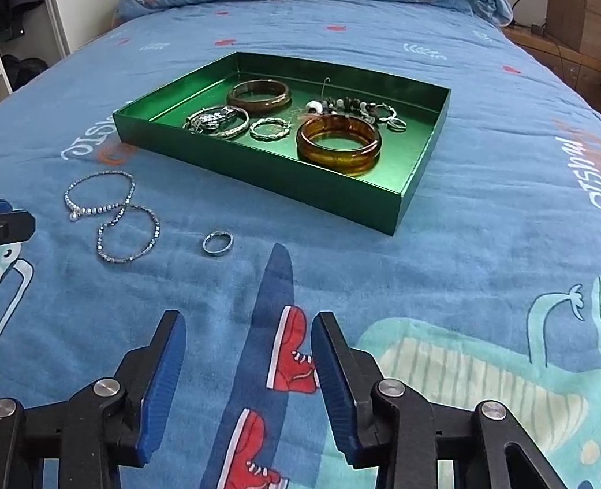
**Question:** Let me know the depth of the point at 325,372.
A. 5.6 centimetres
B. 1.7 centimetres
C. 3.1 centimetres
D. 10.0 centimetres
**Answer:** D

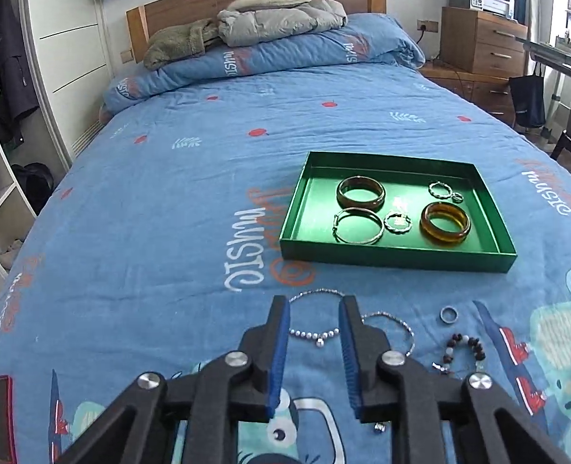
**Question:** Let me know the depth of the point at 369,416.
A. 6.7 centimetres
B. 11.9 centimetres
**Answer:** A

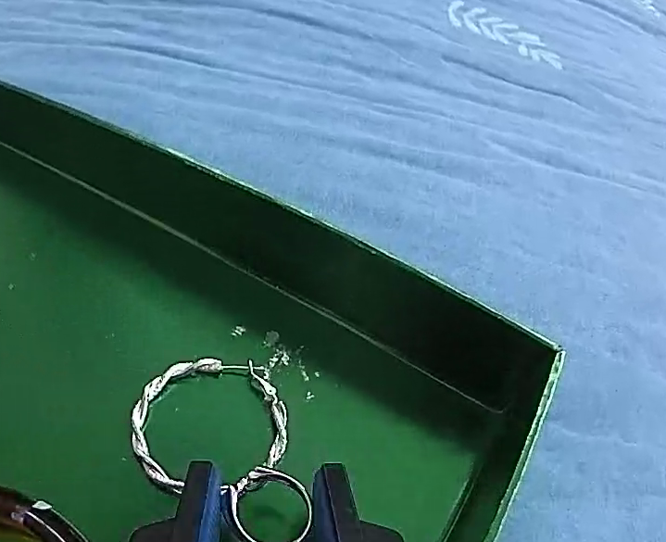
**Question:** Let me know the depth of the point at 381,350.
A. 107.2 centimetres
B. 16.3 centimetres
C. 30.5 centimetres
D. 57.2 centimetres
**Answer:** B

